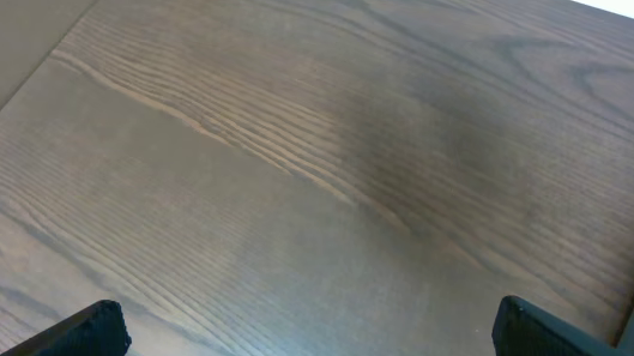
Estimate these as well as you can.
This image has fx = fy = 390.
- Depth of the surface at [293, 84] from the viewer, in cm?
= 46.2
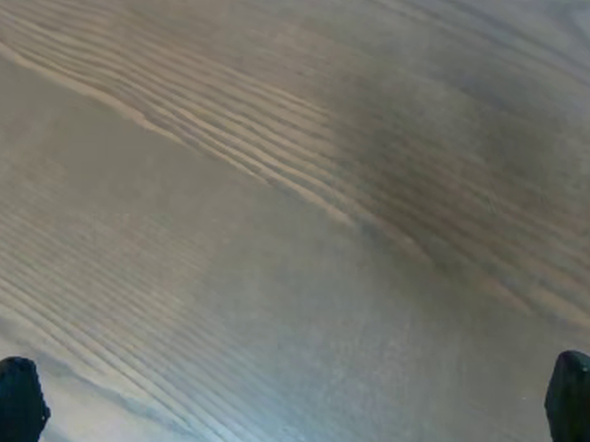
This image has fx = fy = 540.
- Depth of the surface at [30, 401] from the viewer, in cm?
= 9.6
